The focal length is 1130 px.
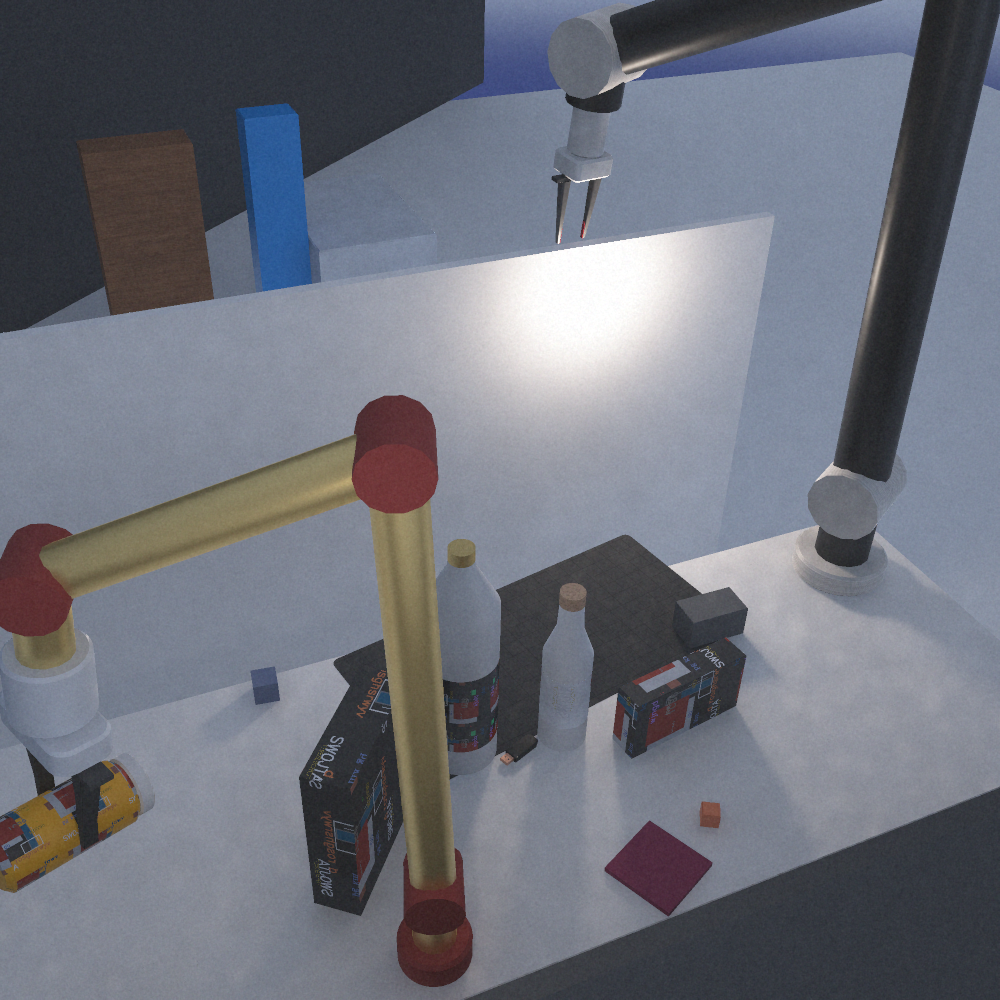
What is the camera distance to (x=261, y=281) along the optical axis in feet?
10.794

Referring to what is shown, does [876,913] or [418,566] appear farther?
[876,913]

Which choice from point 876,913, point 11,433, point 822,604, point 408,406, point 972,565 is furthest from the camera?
point 972,565

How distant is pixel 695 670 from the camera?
1372mm

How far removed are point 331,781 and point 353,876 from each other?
0.451ft

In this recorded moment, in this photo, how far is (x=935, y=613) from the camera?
1603 millimetres

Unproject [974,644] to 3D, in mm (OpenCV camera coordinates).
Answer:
(651, 198, 1553)

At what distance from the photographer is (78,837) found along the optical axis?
38.20 inches

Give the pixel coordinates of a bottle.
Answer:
(566, 675)

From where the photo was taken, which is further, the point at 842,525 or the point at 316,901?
the point at 842,525

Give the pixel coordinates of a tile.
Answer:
[658,867]

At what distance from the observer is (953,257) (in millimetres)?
4304

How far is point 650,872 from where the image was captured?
1237mm

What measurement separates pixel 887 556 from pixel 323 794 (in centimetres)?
99.3

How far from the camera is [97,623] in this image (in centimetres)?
174.1

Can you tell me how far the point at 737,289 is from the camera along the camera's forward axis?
188.9 cm

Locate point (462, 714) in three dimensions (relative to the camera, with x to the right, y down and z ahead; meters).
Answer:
(-0.043, 0.244, 1.286)

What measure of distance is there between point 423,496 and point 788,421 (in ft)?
8.885

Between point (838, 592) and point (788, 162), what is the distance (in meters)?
3.946
